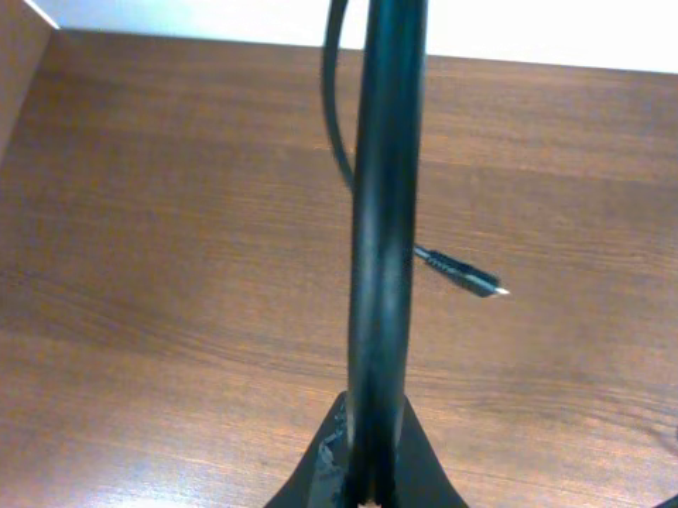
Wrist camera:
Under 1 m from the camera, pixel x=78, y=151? Yep
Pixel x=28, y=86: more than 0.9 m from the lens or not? Nope
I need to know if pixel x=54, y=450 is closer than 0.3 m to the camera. Nope
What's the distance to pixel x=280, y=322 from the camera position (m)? Estimated at 0.526 m.
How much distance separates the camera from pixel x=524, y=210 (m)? 0.507 m.
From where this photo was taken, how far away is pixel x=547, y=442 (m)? 0.442 m, roughly.
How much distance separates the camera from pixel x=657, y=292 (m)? The depth is 0.457 m.
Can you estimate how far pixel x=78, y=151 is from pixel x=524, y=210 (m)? ~0.577 m
